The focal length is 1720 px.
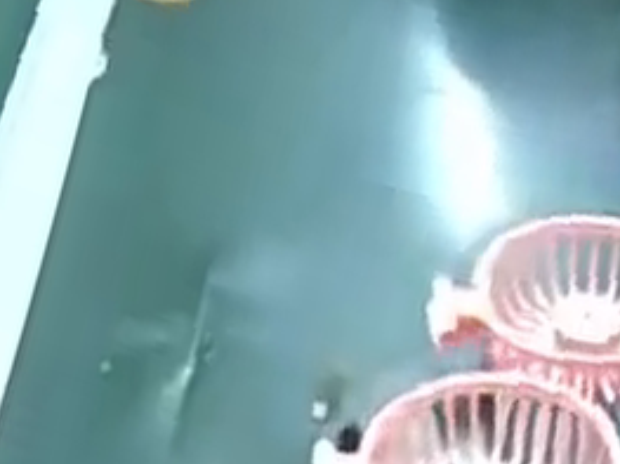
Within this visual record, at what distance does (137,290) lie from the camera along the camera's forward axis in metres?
0.767

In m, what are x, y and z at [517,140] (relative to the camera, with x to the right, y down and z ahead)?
(0.114, -0.051, 0.952)

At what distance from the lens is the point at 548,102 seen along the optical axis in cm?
93.3

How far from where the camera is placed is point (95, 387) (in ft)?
2.220

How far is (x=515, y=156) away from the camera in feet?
3.145

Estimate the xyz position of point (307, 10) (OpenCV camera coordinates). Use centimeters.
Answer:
(0.0, -12.3, 97.8)

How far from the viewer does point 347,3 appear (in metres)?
0.968

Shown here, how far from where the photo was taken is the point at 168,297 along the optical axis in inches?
30.40

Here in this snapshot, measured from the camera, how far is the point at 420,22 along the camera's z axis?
96.9 centimetres

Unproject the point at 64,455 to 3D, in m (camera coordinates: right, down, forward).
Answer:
(-0.092, 0.085, 0.670)

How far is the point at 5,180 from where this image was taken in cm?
168.5

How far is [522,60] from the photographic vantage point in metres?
0.948
